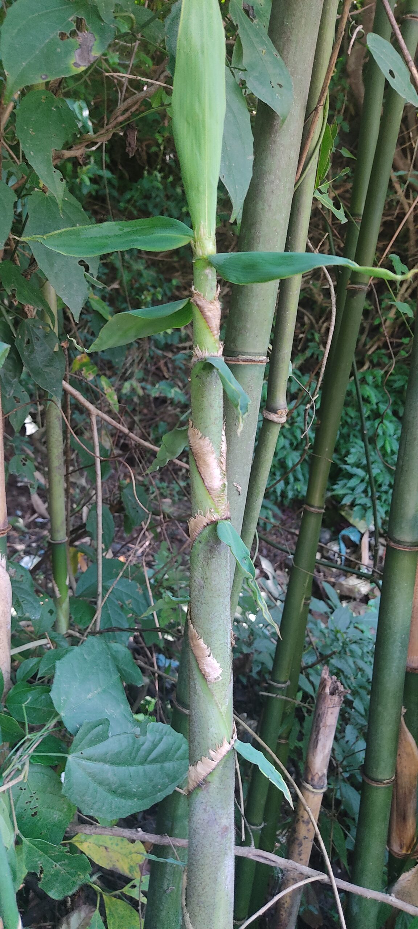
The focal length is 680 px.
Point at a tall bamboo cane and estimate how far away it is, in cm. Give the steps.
Position in the image: (57, 492)
Edge pixels: (48, 283), (62, 632)
Size in the image = √((62 - 48)² + (632 - 283)²) = 349 px
Actual size ≈ 59.8 cm
Depth = focal length × actual size / size in the image = 680 × 59.8 / 349 = 116.5 cm
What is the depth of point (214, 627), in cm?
55.0
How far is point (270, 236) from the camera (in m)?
0.668
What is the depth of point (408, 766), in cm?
98.2
